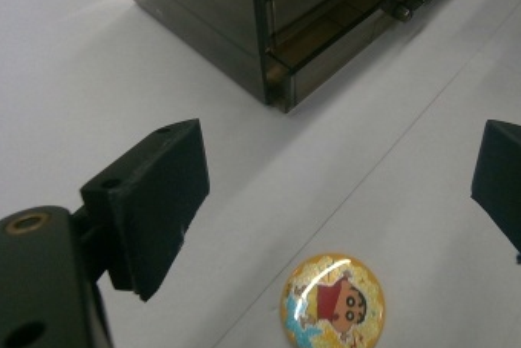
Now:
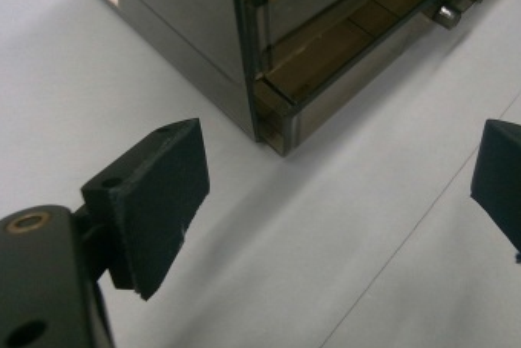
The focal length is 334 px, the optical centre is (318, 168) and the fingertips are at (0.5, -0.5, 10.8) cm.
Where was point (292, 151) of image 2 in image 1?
[292, 109]
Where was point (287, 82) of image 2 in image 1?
[286, 55]
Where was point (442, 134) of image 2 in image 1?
[402, 97]
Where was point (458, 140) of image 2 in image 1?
[415, 100]
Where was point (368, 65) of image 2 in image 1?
[343, 47]
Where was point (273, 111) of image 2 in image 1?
[278, 84]
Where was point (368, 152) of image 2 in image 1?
[348, 110]
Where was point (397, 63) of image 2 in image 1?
[368, 50]
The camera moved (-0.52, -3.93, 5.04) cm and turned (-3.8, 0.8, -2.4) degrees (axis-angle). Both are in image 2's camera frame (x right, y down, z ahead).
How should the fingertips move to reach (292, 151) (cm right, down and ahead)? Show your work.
Same point in image 1: (292, 109)
Lens distortion: small
With the camera's turn undone = (292, 109) rotated by (3.8, -0.8, 2.4) degrees = (290, 85)
Parallax in y = 85 - 151 = -66 px
Pixels from centre = 85 - 168 = -83 px
Depth = (focal length * move down - pixels from centre * move ahead) / parallax = (334 * (-3.93) - (-83) * 5.04) / (-66) = (-1312.62 - (-418.32)) / (-66) = -894.3 / (-66) = 13.5 cm
Right of the camera = (x - centre x) * depth / focal length = (292 - 318) * 13.5 / 334 = -1.1 cm
Down from the camera = (y - centre y) * depth / focal length = (151 - 168) * 13.5 / 334 = -0.7 cm
Offset = (right, down, depth) - fingertips = (-1.1, -0.7, 13.5) - (0.5, -0.5, 10.8) = (-1.6, -0.2, 2.7) cm
Between the fingers? no
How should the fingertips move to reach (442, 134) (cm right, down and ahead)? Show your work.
Same point in image 1: (402, 97)
Lens distortion: small
With the camera's turn undone = (402, 97) rotated by (3.8, -0.8, 2.4) degrees = (402, 77)
Parallax in y = 77 - 134 = -57 px
Pixels from centre = 77 - 168 = -91 px
Depth = (focal length * move down - pixels from centre * move ahead) / parallax = (334 * (-3.93) - (-91) * 5.04) / (-57) = (-1312.62 - (-458.64)) / (-57) = -853.98 / (-57) = 15.0 cm
Right of the camera = (x - centre x) * depth / focal length = (442 - 318) * 15.0 / 334 = 5.6 cm
Down from the camera = (y - centre y) * depth / focal length = (134 - 168) * 15.0 / 334 = -1.5 cm
Offset = (right, down, depth) - fingertips = (5.6, -1.5, 15.0) - (0.5, -0.5, 10.8) = (5.1, -1.0, 4.2) cm
Between the fingers? no
